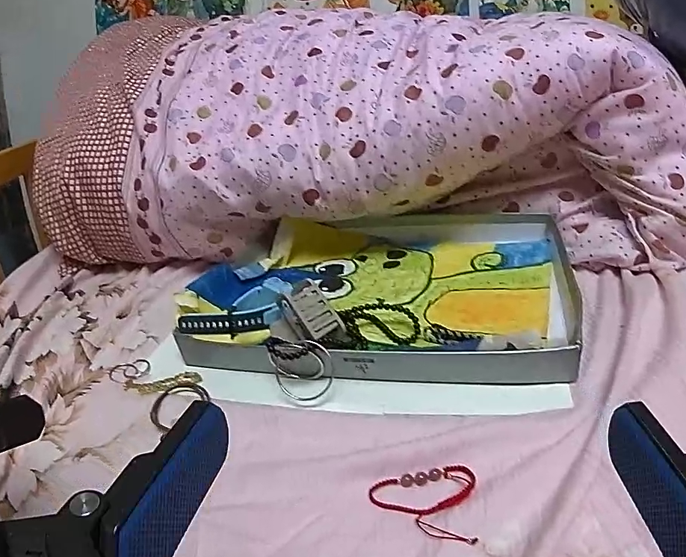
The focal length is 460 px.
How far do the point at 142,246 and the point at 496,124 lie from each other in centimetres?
45.3

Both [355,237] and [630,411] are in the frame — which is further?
[355,237]

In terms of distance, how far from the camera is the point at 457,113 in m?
0.410

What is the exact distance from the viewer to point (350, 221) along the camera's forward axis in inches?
22.22

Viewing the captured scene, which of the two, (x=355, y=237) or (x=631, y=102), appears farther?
(x=355, y=237)

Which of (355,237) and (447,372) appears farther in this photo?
(355,237)

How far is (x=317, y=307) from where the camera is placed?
0.373m

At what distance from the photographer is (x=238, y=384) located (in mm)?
373

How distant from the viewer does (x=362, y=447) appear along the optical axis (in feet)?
0.955

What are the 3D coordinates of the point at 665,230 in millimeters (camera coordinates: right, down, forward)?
(316, -48, 372)

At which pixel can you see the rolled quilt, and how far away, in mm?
(388,128), 439 mm

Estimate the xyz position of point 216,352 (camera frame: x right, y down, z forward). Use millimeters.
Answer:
(-112, 64, 389)

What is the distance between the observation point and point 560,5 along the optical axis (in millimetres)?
967

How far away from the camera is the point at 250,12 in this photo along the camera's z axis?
1.056 meters

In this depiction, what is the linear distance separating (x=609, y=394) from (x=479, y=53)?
34.8 centimetres

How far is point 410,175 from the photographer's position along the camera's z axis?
451 mm

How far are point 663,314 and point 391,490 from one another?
273 millimetres

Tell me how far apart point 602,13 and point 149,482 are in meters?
1.375
